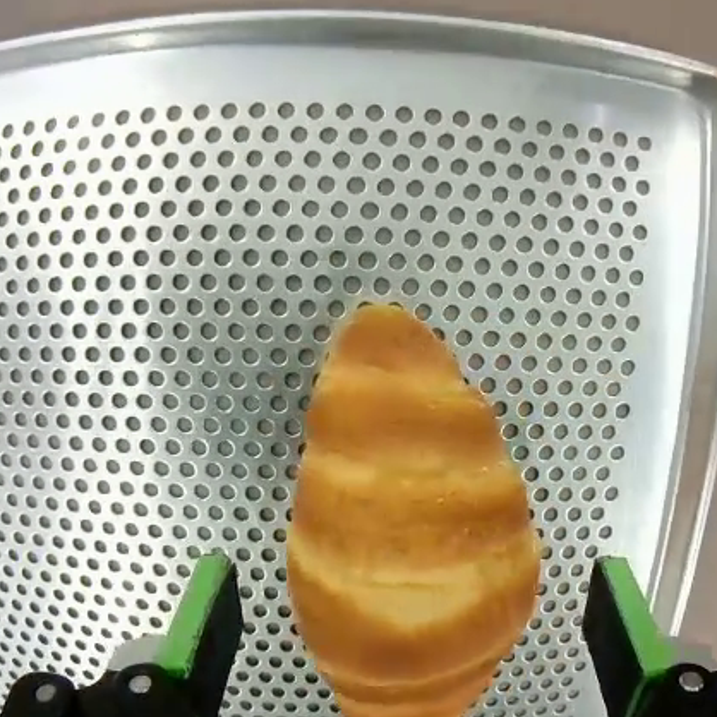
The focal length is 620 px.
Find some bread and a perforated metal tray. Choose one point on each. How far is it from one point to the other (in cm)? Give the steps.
Bread: pixel (412, 539), depth: about 14.1 cm
Perforated metal tray: pixel (126, 225), depth: about 15.9 cm
Difference in the image plane: about 11.6 cm
Depth difference = 15.9 - 14.1 = 1.8 cm
Straight-line distance = sqrt(difference in the image plane^2 + depth difference^2) = sqrt(11.6^2 + 1.8^2) = 11.7 cm
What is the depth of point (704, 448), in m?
0.186
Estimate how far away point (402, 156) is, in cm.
16.5
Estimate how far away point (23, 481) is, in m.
0.175
